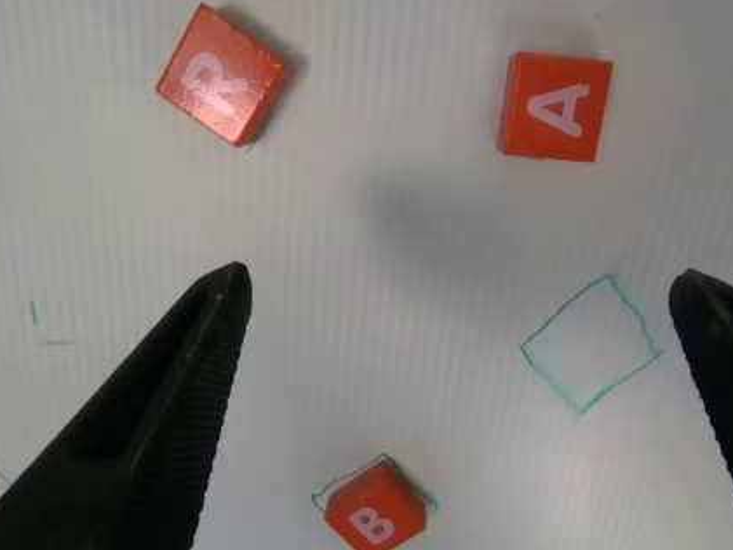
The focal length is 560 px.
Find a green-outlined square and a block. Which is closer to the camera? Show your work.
Green-outlined square: at (618, 310), depth ≈ 20.7 cm
Block: at (556, 93), depth ≈ 16.6 cm
Depths: 16.6 < 20.7
Closer: block
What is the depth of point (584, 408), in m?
0.221
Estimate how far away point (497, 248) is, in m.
0.199
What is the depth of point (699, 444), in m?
0.227
